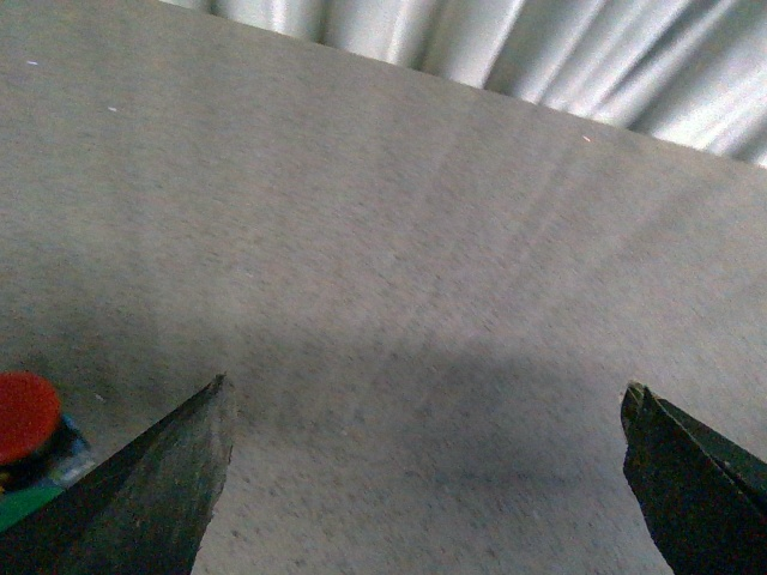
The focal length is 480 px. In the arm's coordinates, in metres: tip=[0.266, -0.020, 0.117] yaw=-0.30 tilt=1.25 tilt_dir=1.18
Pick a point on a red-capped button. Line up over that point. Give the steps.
Red-capped button: at (24, 413)
Where the gripper would land: (289, 566)
Offset right in the picture ~ -0.101 m
Offset up in the picture ~ 0.017 m
Picture right, in the arm's axes = (cos(yaw), sin(yaw)) = (cos(-0.30), sin(-0.30)) = (0.955, -0.296)
Picture up, in the arm's axes = (-sin(yaw), cos(yaw)) = (0.296, 0.955)
Move = offset right * picture right + offset up * picture up = -0.101 * (0.955, -0.296) + 0.017 * (0.296, 0.955) = (-0.091, 0.046) m
Goal = tip + move = (0.266, -0.020) + (-0.091, 0.046) = (0.175, 0.026) m
Distance to move = sqrt((-0.091)**2 + 0.046**2) = 0.102 m
Lined up to begin with (within 0.02 m)? 0.102 >= 0.02, so no
